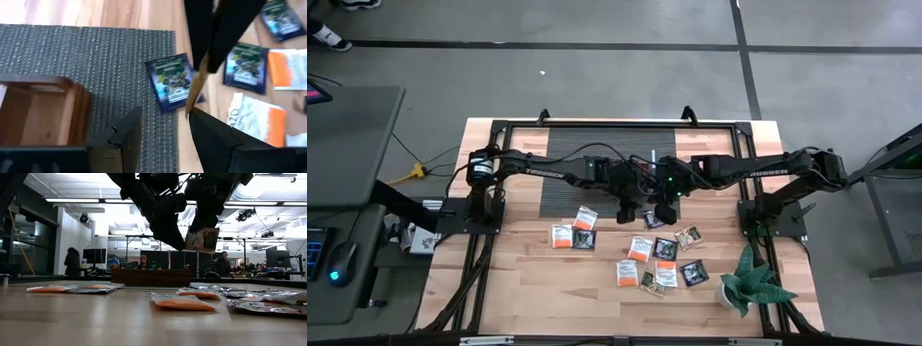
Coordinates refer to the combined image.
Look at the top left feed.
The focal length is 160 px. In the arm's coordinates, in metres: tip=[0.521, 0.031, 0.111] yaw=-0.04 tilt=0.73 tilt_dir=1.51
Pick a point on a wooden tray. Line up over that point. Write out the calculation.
Wooden tray: at (40, 113)
Spot straight below the gripper: (161, 131)
Error right in the image ≈ -0.149 m
Error up in the image ≈ 0.018 m
Image right, in the arm's axes = (cos(yaw), sin(yaw)) = (cos(-0.04), sin(-0.04)) = (0.999, -0.040)
Image up, in the arm's axes = (-sin(yaw), cos(yaw)) = (0.040, 0.999)
Move = error right × image right + error up × image up = -0.149 × (0.999, -0.040) + 0.018 × (0.040, 0.999) = (-0.148, 0.024) m
Goal = tip + move = (0.521, 0.031) + (-0.148, 0.024) = (0.373, 0.055) m
Length of the move = √((-0.148)² + 0.024²) = 0.150 m
Lined up before moving (within 0.02 m)? 0.150 ≥ 0.02, so no
